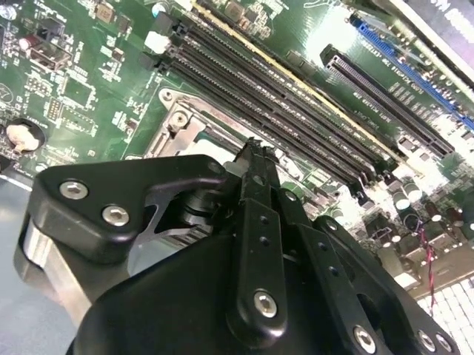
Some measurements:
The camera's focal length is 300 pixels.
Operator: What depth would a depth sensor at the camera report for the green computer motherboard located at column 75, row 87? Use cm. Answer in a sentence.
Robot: It's 16.9 cm away.
